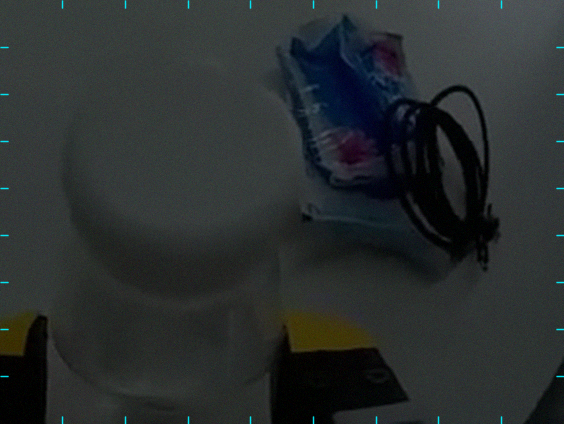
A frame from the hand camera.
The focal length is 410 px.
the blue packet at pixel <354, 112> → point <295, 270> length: 119 millimeters.
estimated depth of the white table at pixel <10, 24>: 293 millimeters.
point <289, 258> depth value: 245 millimeters.
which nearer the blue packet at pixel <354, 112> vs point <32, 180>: Point <32, 180>.
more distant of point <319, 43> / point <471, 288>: Point <319, 43>.
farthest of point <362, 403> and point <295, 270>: Point <295, 270>.
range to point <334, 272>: 248 millimeters.
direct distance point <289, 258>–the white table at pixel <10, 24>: 326 millimeters.
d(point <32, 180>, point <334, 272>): 197 millimeters.
